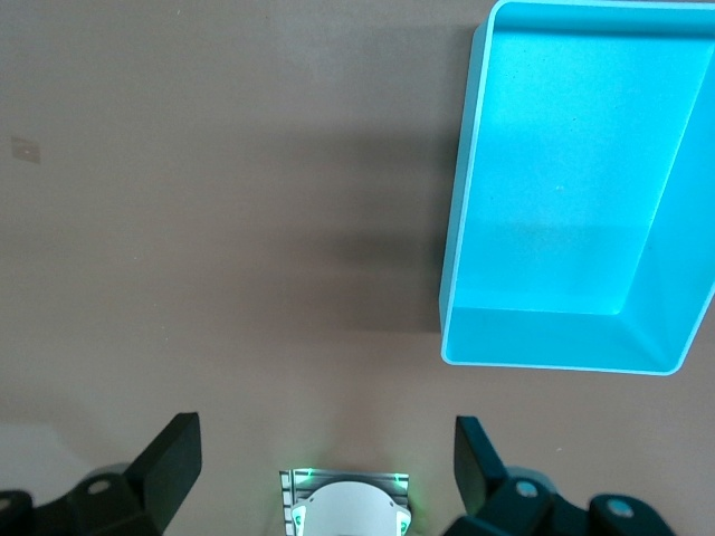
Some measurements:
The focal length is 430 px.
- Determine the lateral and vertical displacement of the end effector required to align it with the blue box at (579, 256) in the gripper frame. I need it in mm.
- The gripper should go 261 mm right and 37 mm up.
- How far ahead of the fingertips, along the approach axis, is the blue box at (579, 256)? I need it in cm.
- Roughly 32.5 cm.
